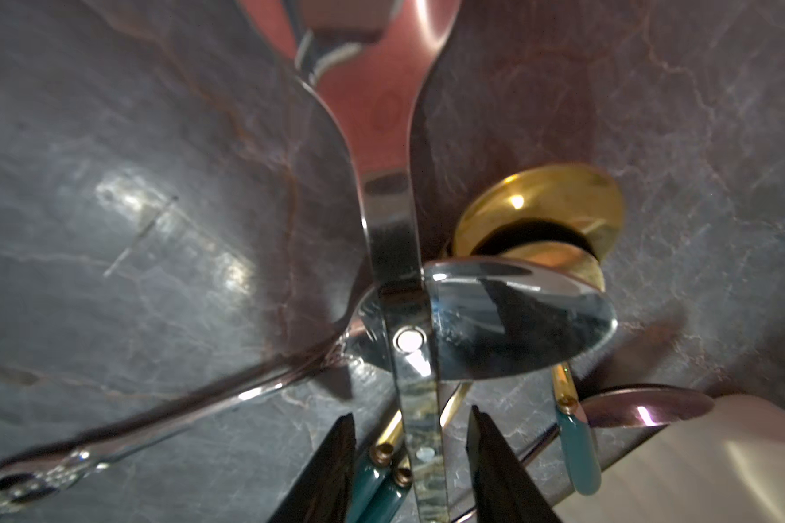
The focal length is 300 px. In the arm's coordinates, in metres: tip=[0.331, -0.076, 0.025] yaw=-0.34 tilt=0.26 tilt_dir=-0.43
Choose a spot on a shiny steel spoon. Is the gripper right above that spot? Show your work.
Shiny steel spoon: pixel (390, 236)
Going straight down, the gripper lands at: (413, 428)
Offset right in the picture ≈ -0.005 m
Offset up in the picture ≈ 0.064 m
Picture right, in the arm's axes = (cos(yaw), sin(yaw)) = (cos(-0.34), sin(-0.34)) = (0.943, -0.333)
Picture up, in the arm's axes = (-sin(yaw), cos(yaw)) = (0.333, 0.943)
Move = offset right × picture right + offset up × picture up = -0.005 × (0.943, -0.333) + 0.064 × (0.333, 0.943) = (0.017, 0.062) m
Target = tip + move = (0.331, -0.076) + (0.017, 0.062) = (0.348, -0.014) m
Distance to move = √(0.017² + 0.062²) = 0.064 m
Lined up (within 0.02 m)? 0.064 ≥ 0.02, so no
